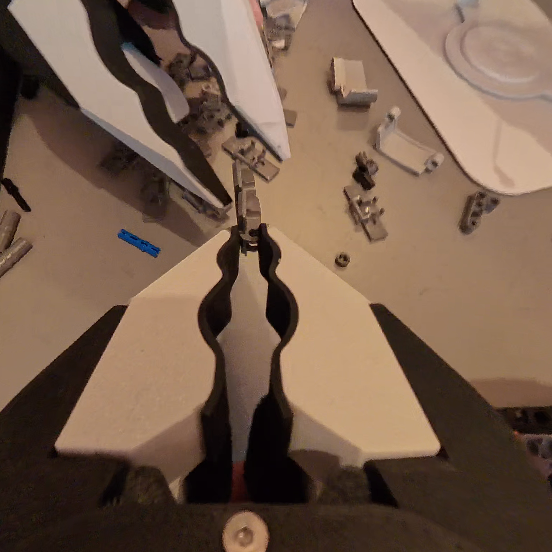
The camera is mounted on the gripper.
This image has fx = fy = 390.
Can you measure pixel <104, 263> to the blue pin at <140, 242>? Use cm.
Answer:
2.1 cm
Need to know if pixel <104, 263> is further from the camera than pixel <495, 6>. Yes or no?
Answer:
No
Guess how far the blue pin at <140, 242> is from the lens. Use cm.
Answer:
19.9 cm
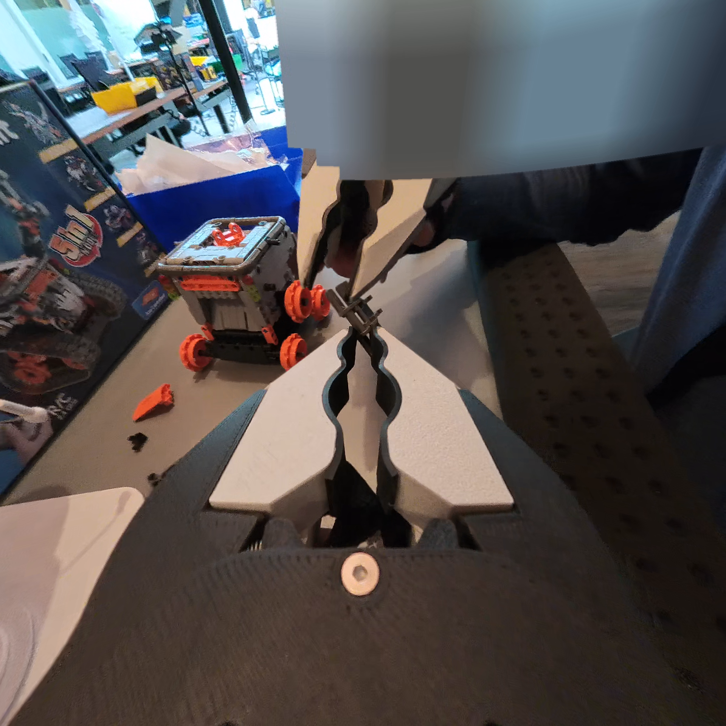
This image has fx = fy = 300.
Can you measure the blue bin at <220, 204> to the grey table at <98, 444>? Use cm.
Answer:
35.2 cm
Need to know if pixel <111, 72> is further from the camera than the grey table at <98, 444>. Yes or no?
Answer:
Yes
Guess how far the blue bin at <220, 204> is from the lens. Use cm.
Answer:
44.9 cm
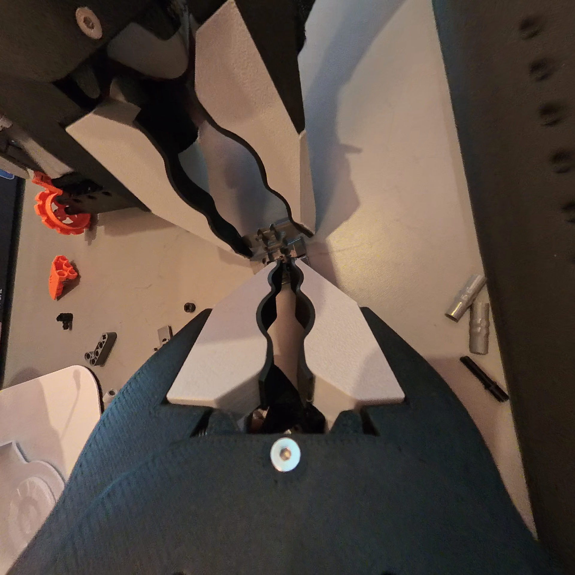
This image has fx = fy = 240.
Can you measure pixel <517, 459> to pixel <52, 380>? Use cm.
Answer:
34.1 cm
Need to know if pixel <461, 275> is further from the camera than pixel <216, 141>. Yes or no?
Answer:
No
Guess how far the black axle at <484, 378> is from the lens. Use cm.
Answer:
11.4 cm
